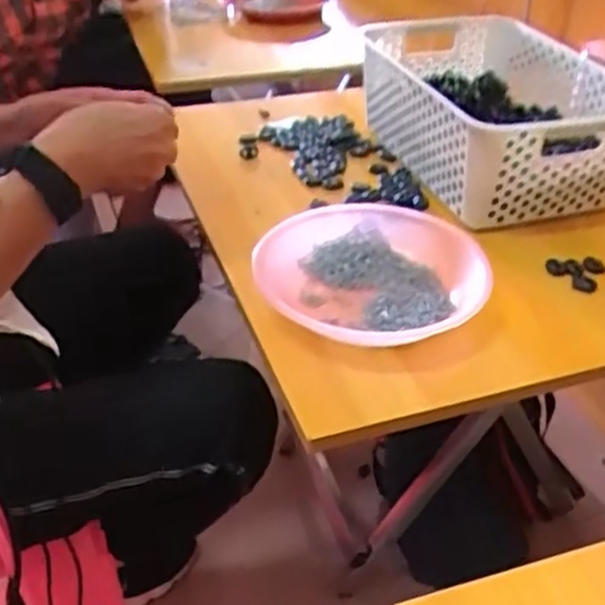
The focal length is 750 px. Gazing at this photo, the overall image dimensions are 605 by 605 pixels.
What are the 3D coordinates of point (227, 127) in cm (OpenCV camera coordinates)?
(-8.4, -19.5, 84.9)

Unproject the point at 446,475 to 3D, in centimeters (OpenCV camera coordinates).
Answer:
(17.0, 20.4, 87.3)

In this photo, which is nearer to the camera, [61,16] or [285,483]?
[61,16]

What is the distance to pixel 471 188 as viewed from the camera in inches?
26.21

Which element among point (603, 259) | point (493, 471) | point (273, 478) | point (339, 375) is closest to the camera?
point (339, 375)

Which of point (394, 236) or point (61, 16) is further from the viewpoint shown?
point (61, 16)

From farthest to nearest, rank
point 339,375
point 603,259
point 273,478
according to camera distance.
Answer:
point 273,478, point 603,259, point 339,375

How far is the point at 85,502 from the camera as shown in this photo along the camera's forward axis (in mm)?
632

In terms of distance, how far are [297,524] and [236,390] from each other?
604 millimetres

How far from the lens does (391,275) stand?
64.5 cm

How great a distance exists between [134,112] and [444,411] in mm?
325

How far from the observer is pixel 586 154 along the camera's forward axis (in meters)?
0.68

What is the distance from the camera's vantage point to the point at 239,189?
77.7 cm

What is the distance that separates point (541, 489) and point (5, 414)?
0.73 metres

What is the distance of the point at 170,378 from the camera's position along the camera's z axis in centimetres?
69.3

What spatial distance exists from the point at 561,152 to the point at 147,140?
0.36 meters

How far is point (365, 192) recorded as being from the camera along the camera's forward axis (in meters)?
0.76

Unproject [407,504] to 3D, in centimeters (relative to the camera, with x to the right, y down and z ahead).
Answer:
(12.8, 24.6, 90.2)

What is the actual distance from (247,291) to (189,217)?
985 millimetres

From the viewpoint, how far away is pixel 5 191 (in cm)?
51.2

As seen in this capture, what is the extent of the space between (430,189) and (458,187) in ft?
0.19

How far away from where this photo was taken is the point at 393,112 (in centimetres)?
79.4

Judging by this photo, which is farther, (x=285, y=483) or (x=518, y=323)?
(x=285, y=483)
